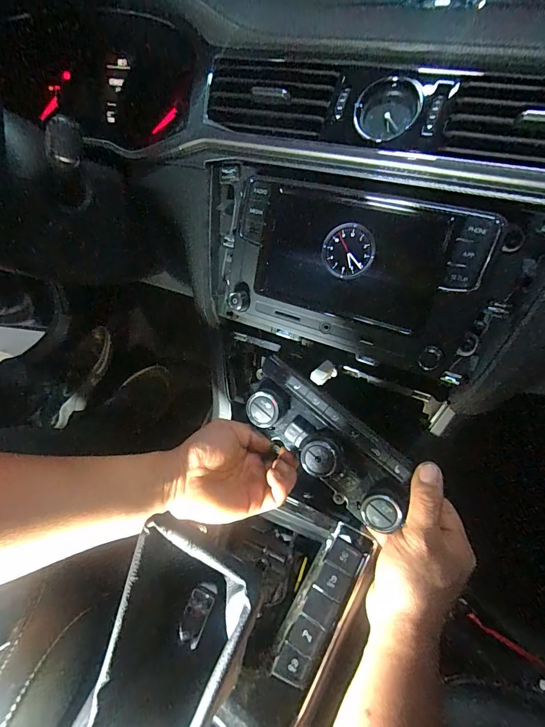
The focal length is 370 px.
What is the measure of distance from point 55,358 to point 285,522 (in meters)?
0.652

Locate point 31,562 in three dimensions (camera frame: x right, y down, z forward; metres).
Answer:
(-0.178, 0.147, 0.276)

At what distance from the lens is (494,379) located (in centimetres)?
29.7

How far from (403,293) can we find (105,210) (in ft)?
1.092

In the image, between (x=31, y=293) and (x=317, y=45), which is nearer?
(x=317, y=45)

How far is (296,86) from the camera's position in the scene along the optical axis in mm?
310

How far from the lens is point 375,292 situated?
1.017 ft

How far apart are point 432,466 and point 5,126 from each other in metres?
0.476

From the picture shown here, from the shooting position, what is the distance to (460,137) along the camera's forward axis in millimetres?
270

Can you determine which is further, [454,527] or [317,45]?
[454,527]

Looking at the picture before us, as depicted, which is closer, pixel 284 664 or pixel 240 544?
pixel 284 664

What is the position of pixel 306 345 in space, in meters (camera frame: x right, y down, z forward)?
(0.040, -0.022, 0.444)

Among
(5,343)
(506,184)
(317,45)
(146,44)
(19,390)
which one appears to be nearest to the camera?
(506,184)

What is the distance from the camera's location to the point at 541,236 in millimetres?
270

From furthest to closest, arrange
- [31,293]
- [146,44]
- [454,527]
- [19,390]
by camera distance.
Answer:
[31,293]
[19,390]
[146,44]
[454,527]

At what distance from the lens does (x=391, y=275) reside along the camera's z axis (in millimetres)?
303

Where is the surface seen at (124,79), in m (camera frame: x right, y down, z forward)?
(-0.189, -0.363, 0.479)

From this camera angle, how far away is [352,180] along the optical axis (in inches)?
11.95

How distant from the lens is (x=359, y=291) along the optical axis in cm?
31.6

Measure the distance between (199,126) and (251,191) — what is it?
8.2 cm

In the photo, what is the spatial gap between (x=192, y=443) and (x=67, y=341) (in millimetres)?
637

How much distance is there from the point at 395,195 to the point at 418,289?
0.249 ft

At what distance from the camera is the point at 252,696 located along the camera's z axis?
0.317 metres
